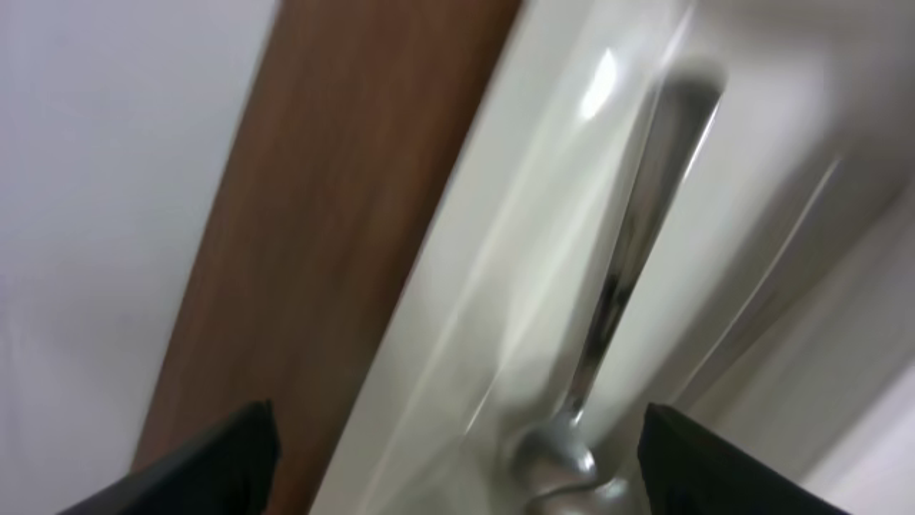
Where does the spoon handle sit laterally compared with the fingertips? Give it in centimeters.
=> right by 7.3 centimeters
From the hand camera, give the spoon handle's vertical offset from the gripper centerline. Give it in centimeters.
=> up by 5.7 centimeters
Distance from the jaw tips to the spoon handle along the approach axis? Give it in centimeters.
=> around 8.1 centimeters
